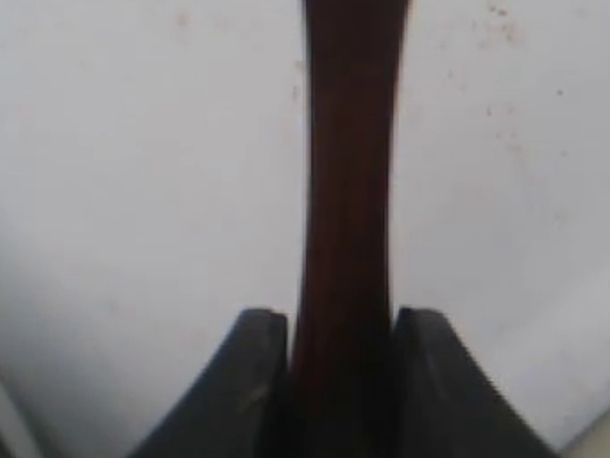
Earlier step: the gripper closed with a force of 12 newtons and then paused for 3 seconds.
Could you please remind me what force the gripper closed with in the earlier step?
The gripper closed with a force of 12 newtons.
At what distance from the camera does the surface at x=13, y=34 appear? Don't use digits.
Fifteen centimetres
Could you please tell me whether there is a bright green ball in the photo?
No, there is no bright green ball in view.
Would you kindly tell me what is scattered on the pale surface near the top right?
Small reddish-brown specks are on the pale surface near the top right.
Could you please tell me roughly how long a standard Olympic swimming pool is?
A standard Olympic swimming pool is 50 metres long.
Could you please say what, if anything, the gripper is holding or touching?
A long, dark reddish-brown object
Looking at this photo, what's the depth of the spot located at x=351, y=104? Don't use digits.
Nine centimetres
